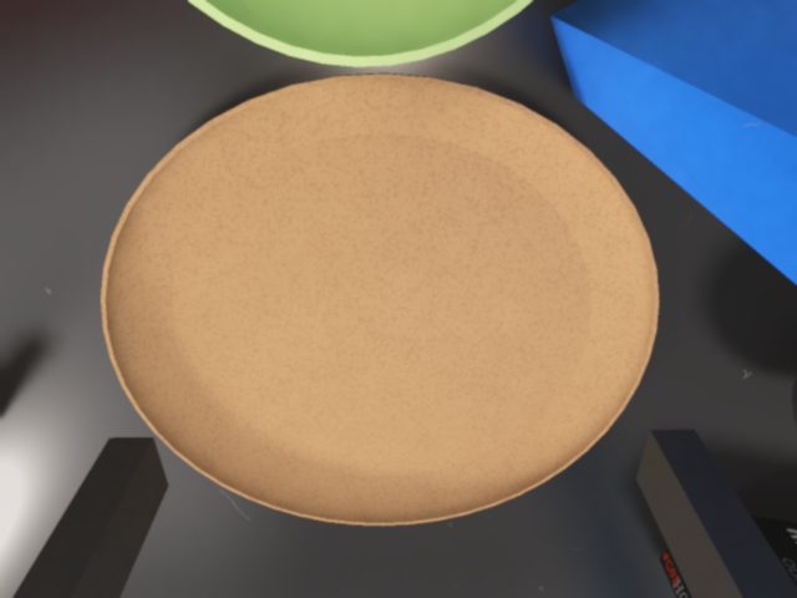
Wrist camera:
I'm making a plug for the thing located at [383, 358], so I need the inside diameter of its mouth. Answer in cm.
Around 15cm.
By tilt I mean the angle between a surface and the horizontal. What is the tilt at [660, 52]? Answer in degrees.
Around 90 deg.
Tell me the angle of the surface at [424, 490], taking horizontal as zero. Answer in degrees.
Around 20 deg.
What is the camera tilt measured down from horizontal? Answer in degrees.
Around 57 deg.
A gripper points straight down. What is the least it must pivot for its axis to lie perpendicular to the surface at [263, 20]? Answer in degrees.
Around 80 deg.
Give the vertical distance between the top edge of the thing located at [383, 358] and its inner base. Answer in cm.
Around 1cm.
